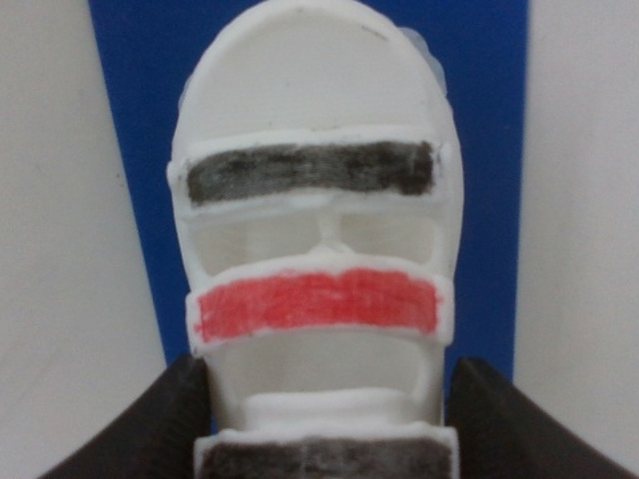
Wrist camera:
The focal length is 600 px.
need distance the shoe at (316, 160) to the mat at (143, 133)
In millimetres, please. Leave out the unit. 66
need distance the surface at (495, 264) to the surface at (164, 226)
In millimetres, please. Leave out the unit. 90
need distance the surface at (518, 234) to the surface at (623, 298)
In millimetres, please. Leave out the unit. 40
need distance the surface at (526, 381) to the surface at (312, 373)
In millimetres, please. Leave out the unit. 115
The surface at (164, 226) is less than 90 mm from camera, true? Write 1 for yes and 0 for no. 0
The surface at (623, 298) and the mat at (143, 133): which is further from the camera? surface at (623, 298)
